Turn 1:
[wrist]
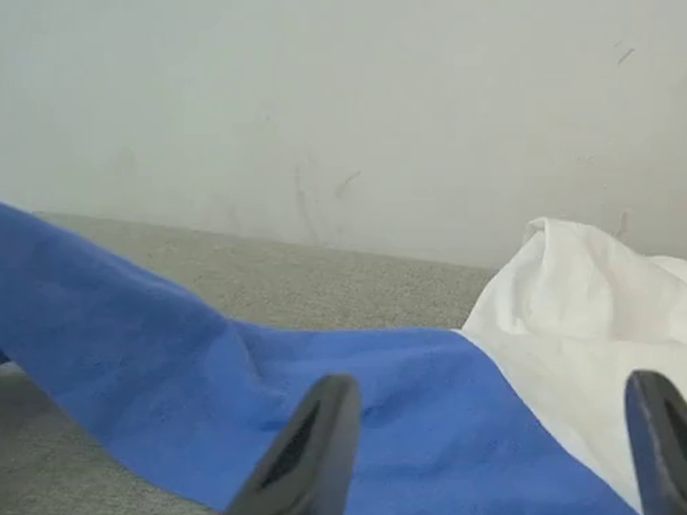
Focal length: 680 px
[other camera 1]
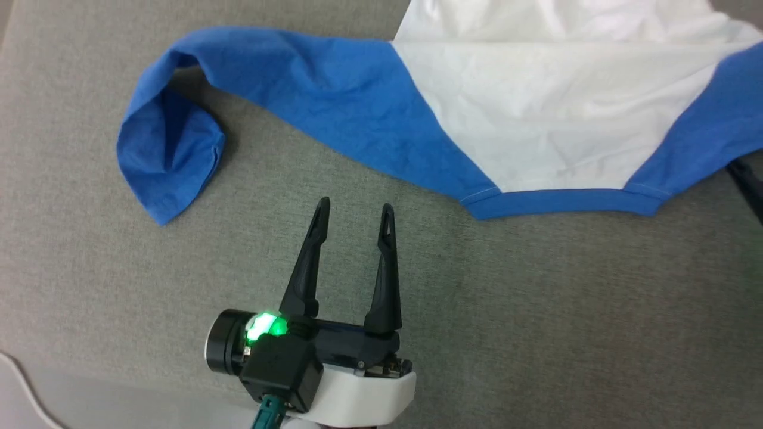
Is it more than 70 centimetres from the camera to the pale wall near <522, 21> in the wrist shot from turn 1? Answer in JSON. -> {"estimate": false}
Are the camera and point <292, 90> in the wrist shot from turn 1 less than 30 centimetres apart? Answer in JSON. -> {"estimate": false}
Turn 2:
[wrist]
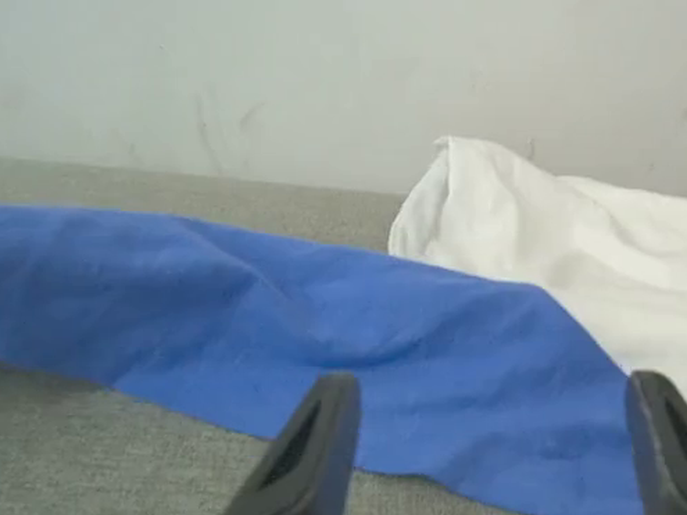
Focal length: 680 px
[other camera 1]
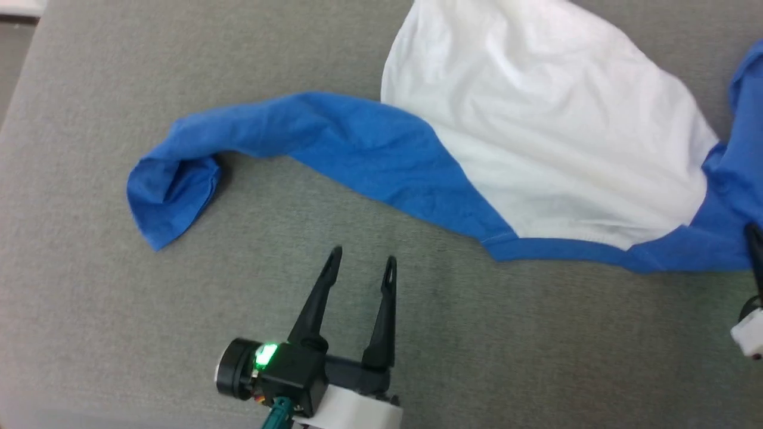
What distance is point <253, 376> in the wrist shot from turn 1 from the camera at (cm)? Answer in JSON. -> {"estimate_cm": 26.2}
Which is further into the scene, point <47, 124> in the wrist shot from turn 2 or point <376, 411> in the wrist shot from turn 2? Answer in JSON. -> {"estimate": "point <47, 124> in the wrist shot from turn 2"}
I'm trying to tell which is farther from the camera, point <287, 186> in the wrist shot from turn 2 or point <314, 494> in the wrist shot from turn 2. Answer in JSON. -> {"estimate": "point <287, 186> in the wrist shot from turn 2"}
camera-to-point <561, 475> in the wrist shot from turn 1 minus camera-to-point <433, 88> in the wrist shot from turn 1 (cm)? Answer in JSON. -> {"estimate_cm": -30.0}
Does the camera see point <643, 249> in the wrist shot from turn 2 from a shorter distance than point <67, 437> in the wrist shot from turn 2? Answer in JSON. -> {"estimate": false}
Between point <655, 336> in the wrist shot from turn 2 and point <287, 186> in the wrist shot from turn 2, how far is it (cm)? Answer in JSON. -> {"estimate_cm": 25.6}
